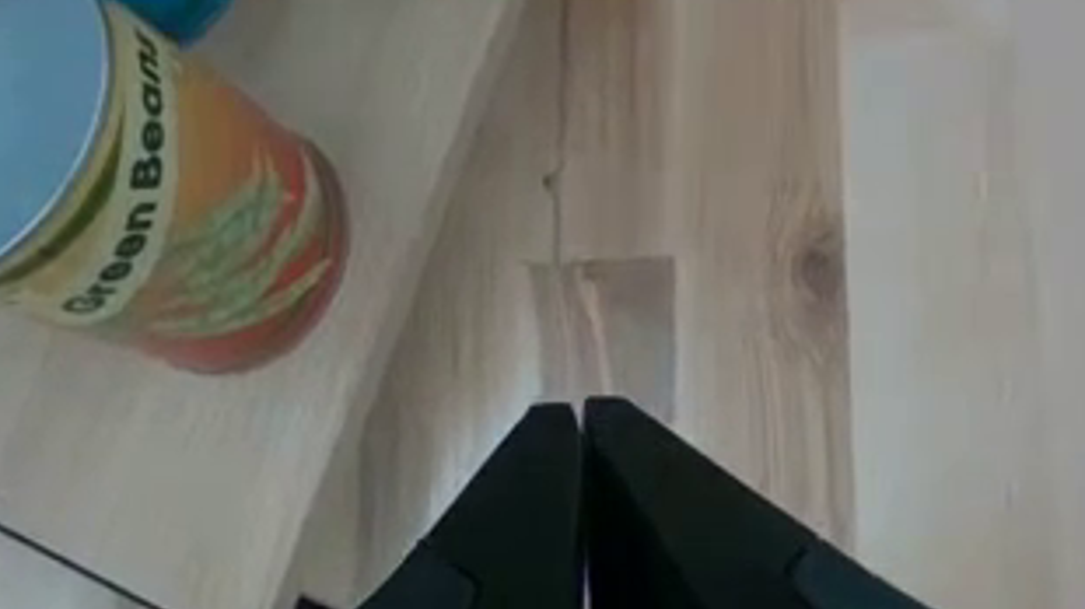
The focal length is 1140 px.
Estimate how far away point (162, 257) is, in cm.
21.8
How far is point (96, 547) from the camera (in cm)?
28.3
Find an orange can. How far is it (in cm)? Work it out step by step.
Position in the image: (50, 173)
Edge pixels: (39, 317), (130, 15)
Size in the image = √((130 - 39)² + (317 - 15)²) = 315 px
Real size ≈ 5.8 cm
Depth = focal length · real size / size in the image = 1140 · 5.8 / 315 = 21.0 cm
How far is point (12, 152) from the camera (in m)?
0.198
